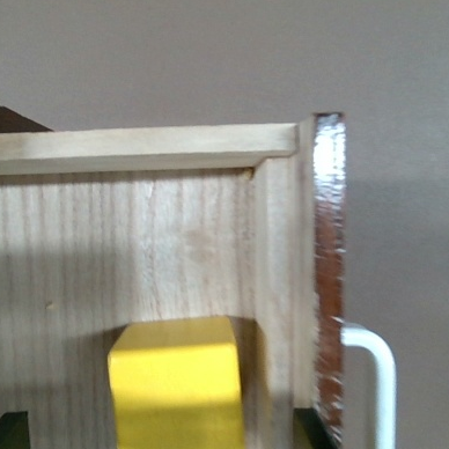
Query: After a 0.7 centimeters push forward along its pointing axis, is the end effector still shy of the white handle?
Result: yes
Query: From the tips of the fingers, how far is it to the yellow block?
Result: around 2.2 centimeters
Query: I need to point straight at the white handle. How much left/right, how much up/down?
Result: right 7.7 centimeters, up 2.5 centimeters
